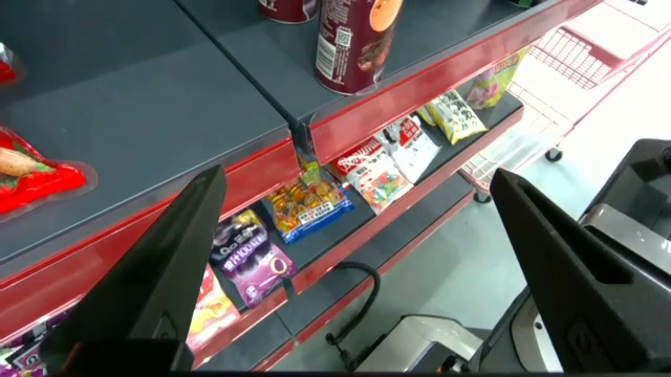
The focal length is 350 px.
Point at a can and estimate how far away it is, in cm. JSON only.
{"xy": [358, 21], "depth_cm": 26.8}
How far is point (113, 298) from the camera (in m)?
0.07
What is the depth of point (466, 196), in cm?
136.0
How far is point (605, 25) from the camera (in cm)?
93.9
